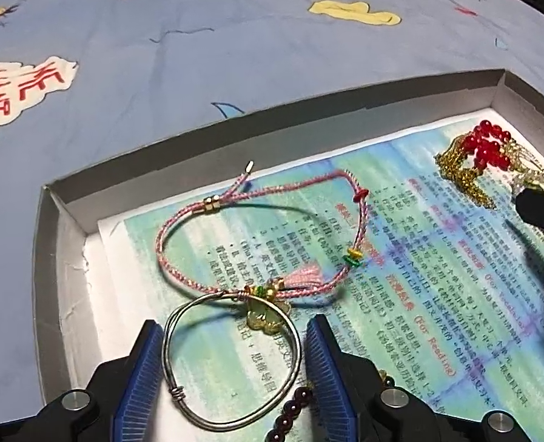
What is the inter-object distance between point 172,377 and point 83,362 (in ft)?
0.10

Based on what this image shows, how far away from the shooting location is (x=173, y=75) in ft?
0.80

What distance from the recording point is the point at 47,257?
0.376 ft

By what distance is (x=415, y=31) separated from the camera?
333 millimetres

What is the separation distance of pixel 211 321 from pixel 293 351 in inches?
1.25

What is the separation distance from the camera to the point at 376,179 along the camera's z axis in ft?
0.60

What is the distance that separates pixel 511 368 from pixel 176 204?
162 millimetres

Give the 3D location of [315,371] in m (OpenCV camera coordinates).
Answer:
(0.014, 0.045, 0.106)

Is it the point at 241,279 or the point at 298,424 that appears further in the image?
the point at 241,279

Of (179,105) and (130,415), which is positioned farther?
(179,105)

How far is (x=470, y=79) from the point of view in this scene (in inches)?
8.24

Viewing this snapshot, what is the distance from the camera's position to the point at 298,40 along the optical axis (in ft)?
0.95

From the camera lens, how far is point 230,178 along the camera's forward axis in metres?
0.17

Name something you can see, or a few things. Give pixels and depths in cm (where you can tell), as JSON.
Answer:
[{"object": "silver bangle", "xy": [188, 399]}, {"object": "grey tray", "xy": [42, 260], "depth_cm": 11.2}, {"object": "pink cord bracelet", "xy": [267, 224]}, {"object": "blue cartoon-print bedspread", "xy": [54, 48], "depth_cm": 28.3}]

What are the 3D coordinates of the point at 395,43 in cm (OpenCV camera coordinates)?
(11.6, -16.2, 30.3)

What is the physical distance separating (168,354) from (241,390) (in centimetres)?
2.9

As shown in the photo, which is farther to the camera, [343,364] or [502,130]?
[502,130]

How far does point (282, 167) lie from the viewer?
18.3 centimetres
